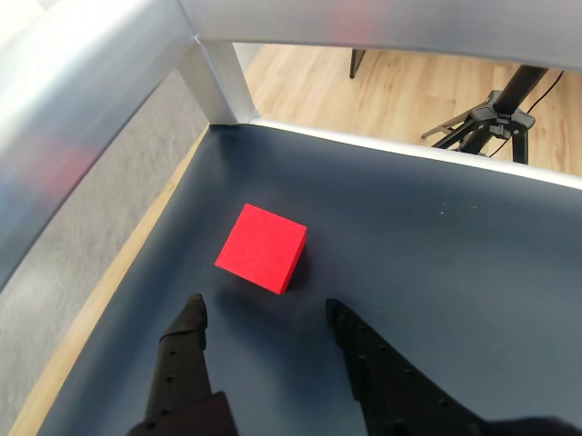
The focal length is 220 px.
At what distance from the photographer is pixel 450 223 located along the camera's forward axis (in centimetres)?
13.6

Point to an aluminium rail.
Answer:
[108, 101]

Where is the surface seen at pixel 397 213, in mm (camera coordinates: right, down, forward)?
(72, -3, 143)

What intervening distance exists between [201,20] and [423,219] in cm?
17.2

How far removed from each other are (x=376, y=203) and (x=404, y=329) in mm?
75

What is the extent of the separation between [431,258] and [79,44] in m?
0.197

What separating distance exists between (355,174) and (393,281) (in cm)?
7.4

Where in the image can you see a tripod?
[496, 117]

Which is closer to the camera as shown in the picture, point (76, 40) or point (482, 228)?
point (76, 40)

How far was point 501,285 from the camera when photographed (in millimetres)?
120

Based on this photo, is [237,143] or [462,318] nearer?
[462,318]

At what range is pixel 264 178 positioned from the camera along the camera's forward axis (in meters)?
0.166

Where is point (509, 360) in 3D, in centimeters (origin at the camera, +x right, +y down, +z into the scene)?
(11.1, 7.0, 10.7)

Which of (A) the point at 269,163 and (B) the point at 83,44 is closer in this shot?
(B) the point at 83,44

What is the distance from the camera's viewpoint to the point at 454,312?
118 millimetres

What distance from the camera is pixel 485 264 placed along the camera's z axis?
12.5cm

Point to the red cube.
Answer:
[261, 248]

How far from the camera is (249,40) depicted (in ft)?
0.398

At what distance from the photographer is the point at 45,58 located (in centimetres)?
8.4

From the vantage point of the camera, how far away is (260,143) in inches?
6.99
